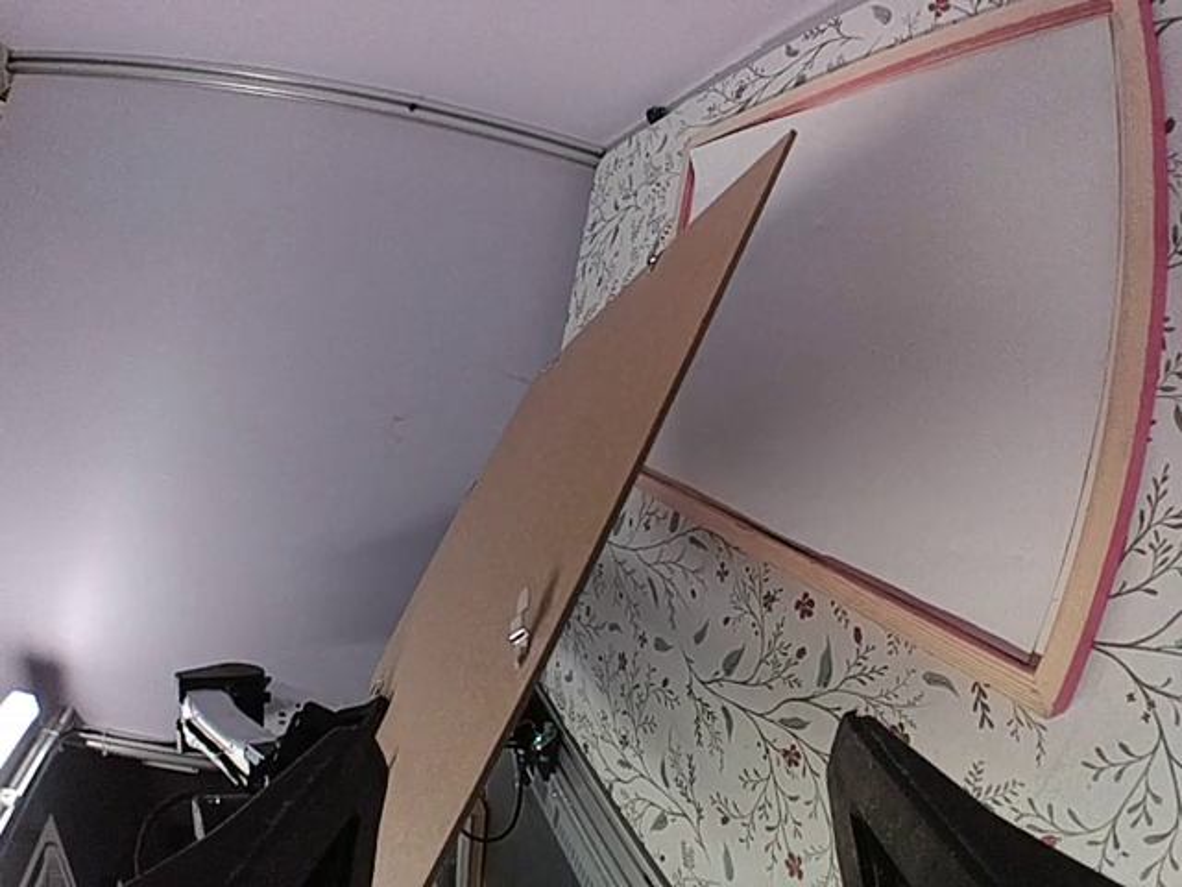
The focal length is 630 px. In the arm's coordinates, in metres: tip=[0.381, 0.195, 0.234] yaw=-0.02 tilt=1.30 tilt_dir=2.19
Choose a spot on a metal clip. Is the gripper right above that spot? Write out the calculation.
Metal clip: pixel (519, 636)
Spot straight below the gripper: (1119, 664)
Offset right in the image ≈ -0.078 m
Offset up in the image ≈ 0.032 m
Image right, in the arm's axes = (cos(yaw), sin(yaw)) = (cos(-0.02), sin(-0.02)) = (1.000, -0.020)
Image up, in the arm's axes = (-sin(yaw), cos(yaw)) = (0.020, 1.000)
Move = offset right · image right + offset up · image up = -0.078 · (1.000, -0.020) + 0.032 · (0.020, 1.000) = (-0.077, 0.034) m
New position = tip + move = (0.381, 0.195) + (-0.077, 0.034) = (0.304, 0.229) m
Length of the move = √((-0.077)² + 0.034²) = 0.084 m
Lined up (within 0.02 m)? 0.084 ≥ 0.02, so no
